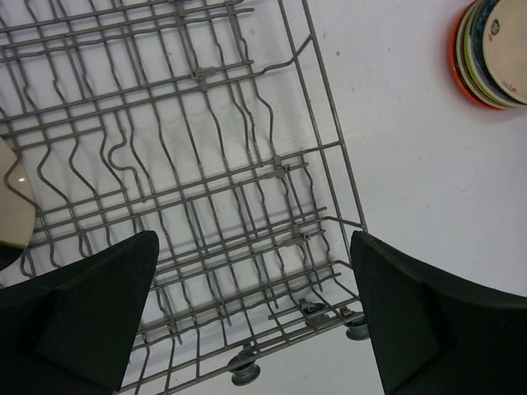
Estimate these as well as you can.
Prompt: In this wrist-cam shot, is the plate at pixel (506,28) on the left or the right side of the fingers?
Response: right

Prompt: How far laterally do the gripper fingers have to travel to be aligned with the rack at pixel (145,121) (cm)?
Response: 12.5 to the left

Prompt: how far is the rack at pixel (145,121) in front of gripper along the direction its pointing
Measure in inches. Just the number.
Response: 8.1

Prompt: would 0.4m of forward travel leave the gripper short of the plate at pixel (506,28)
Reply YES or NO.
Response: NO

